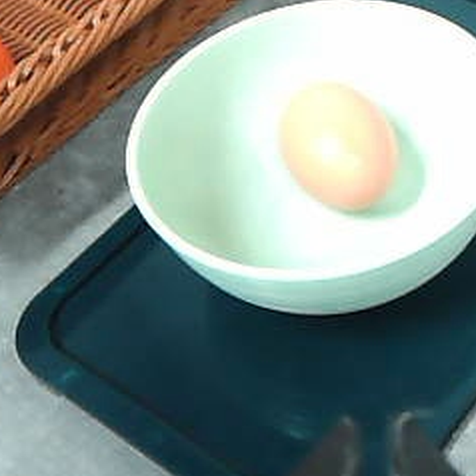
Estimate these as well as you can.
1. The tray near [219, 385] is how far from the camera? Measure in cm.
31.9 centimeters
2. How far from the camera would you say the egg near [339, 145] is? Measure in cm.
33.2 centimeters
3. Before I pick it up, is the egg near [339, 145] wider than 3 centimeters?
yes
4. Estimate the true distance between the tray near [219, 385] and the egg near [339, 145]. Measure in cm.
9.7 centimeters
